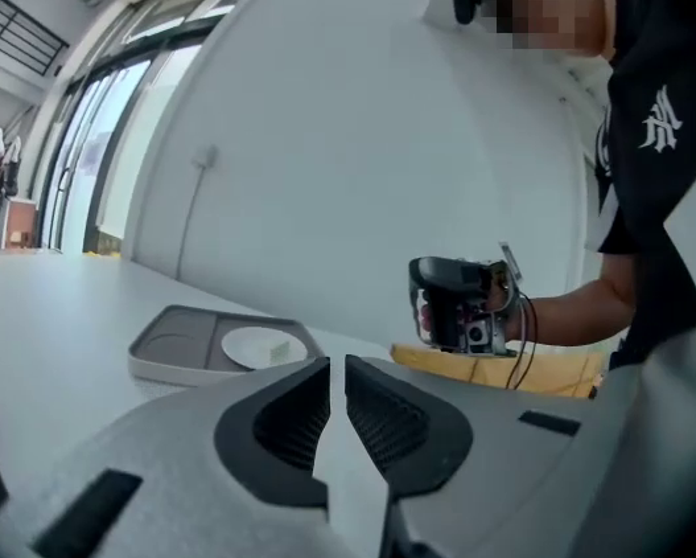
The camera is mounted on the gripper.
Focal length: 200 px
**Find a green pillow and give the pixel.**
I can't spot any green pillow.

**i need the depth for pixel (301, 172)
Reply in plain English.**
In this image, the depth of pixel (301, 172) is roughly 26.4in.

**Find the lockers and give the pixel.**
I can't spot any lockers.

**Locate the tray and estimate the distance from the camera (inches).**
(173, 348), 9.4in

